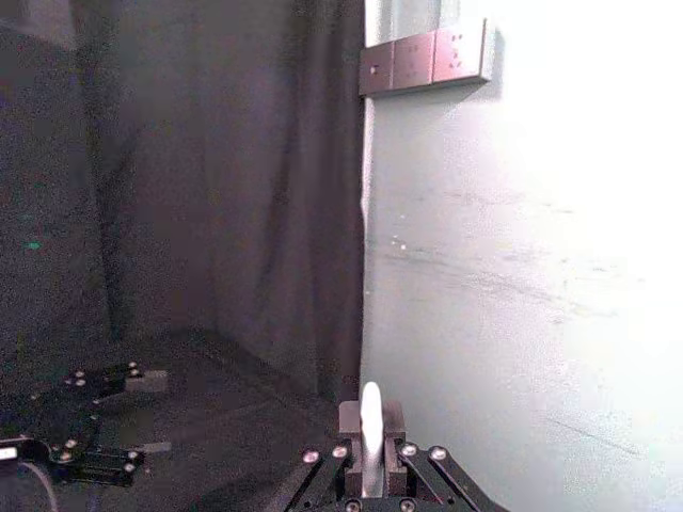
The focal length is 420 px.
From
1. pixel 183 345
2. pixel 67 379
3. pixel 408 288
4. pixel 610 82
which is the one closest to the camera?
pixel 67 379

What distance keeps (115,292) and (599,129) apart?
0.819m

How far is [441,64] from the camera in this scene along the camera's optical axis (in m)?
0.689

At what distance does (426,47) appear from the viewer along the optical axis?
70.5cm

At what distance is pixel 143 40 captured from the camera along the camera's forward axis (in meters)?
0.679

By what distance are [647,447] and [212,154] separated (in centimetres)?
82.9

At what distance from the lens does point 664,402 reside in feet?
1.829

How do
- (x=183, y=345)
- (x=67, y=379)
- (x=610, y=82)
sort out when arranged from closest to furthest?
1. (x=67, y=379)
2. (x=610, y=82)
3. (x=183, y=345)

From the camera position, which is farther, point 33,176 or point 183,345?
point 183,345

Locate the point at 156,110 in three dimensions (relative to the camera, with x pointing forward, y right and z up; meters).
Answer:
(0.714, -0.315, 0.251)

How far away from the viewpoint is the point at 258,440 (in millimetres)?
500

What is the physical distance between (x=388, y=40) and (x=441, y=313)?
1.738 feet

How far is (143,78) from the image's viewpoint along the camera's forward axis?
693 millimetres

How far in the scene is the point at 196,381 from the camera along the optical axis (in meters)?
0.632

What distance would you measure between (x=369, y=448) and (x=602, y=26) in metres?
0.656

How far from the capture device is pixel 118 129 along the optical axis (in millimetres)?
692

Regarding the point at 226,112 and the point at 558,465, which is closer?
the point at 558,465

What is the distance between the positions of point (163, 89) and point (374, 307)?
586 millimetres

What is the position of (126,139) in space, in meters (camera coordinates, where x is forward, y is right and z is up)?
(0.702, -0.361, 0.198)

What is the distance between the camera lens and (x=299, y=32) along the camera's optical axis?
0.788 metres

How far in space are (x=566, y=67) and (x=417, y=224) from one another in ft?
1.140

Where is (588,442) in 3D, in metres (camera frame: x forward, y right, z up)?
(0.630, 0.375, -0.281)

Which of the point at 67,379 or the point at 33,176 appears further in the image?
the point at 33,176
